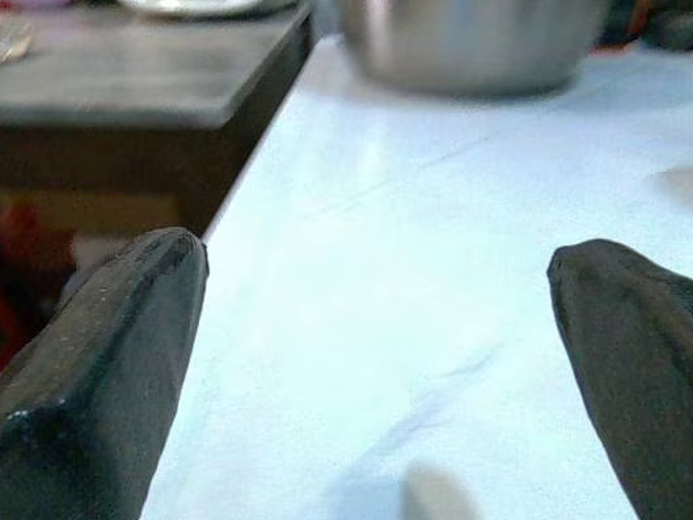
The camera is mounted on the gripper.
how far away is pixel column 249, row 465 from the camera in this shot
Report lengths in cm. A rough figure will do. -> 14 cm.
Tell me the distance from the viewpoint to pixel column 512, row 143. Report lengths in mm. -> 331 mm.
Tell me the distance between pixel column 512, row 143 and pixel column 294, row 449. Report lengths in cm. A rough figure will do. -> 25 cm.
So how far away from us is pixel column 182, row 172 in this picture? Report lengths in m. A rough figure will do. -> 0.44 m.
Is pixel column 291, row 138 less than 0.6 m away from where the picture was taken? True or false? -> True.
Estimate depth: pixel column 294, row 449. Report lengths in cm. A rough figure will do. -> 14 cm.
